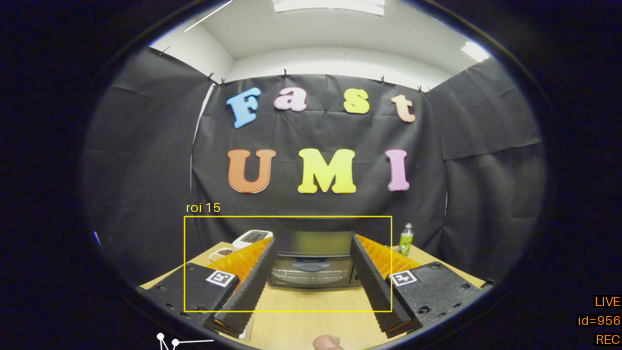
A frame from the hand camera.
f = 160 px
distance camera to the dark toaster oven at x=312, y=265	15.1 inches.
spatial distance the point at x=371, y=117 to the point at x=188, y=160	53.0 inches.
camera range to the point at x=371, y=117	40.5 inches.
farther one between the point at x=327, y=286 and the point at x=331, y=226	The point at x=331, y=226.
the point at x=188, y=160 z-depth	32.9 inches.
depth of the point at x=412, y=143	37.9 inches.
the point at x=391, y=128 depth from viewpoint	39.4 inches.
